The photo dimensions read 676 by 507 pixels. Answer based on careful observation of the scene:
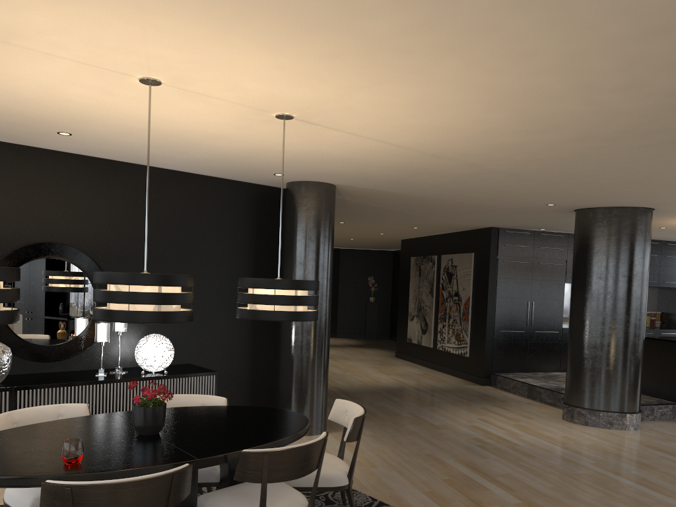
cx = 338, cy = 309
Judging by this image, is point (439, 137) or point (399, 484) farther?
point (399, 484)

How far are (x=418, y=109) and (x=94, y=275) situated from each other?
210 centimetres

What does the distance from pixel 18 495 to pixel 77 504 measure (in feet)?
3.69

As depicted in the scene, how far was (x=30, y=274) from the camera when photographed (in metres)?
5.05

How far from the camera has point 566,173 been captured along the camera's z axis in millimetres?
5265

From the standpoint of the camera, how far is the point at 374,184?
20.5 ft

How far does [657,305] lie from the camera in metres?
12.0

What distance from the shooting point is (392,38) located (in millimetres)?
2531

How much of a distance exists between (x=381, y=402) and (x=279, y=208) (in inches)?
127

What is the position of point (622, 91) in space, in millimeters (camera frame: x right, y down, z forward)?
(1498, -1148, 3071)

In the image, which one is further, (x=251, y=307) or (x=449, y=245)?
(x=449, y=245)

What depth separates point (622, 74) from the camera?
2.84 metres

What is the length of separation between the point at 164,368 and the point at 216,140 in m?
2.14

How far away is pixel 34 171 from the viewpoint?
5036 mm

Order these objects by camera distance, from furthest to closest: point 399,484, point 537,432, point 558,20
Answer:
point 537,432 → point 399,484 → point 558,20

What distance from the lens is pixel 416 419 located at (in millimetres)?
7309

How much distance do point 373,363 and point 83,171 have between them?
26.5 feet

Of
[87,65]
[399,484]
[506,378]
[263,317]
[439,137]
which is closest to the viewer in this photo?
[87,65]

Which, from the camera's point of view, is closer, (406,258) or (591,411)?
(591,411)

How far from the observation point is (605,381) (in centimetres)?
721

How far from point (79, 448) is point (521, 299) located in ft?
28.5

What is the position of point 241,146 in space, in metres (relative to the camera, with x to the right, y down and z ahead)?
(-0.77, -1.31, 4.69)

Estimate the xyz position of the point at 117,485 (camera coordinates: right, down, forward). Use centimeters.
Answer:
(-92, 73, 243)
